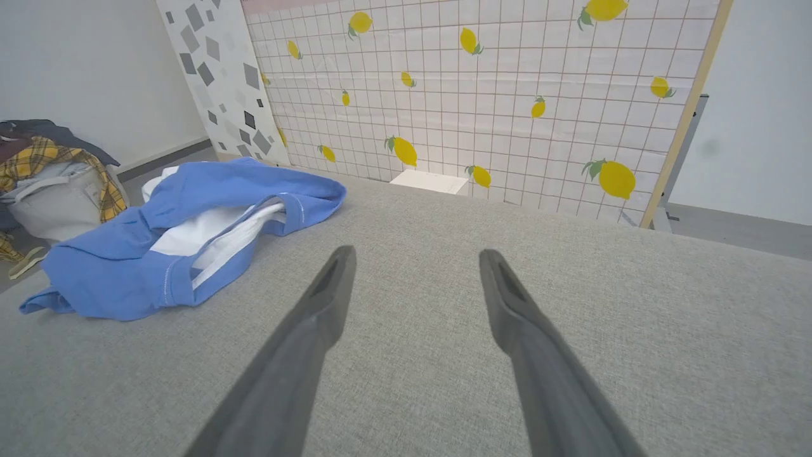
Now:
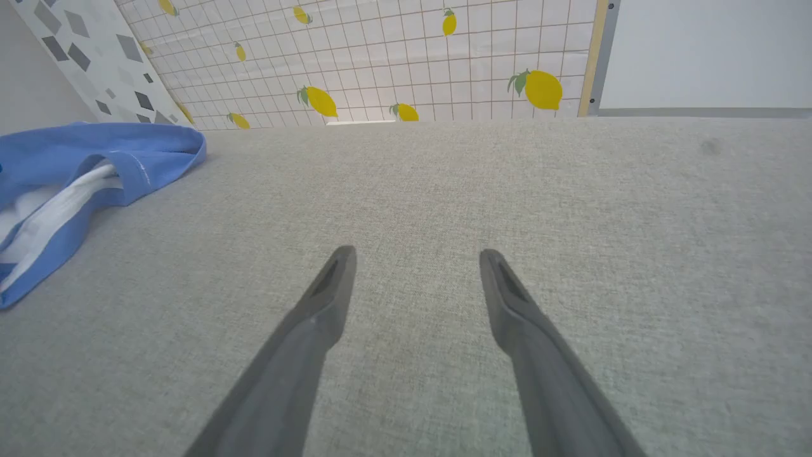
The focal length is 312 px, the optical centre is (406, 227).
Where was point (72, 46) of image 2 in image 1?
[203, 64]
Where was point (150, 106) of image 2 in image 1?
[253, 125]
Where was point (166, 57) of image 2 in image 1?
[280, 90]
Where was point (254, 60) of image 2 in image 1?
[356, 107]
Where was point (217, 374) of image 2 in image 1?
[389, 400]
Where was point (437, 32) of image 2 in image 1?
[525, 113]
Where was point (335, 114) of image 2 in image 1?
[414, 164]
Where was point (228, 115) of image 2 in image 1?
[319, 146]
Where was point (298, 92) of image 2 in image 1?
[386, 140]
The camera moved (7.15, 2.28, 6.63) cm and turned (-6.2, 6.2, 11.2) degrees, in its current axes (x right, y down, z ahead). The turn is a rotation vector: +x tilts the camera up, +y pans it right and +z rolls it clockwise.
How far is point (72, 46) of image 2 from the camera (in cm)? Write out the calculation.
Same point in image 1: (203, 64)
Lens distortion: too large to triangulate
Estimated depth ~ 94.7 cm
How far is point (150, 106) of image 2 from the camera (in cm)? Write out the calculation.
Same point in image 1: (253, 125)
Lens distortion: too large to triangulate
Estimated depth ~ 103.7 cm
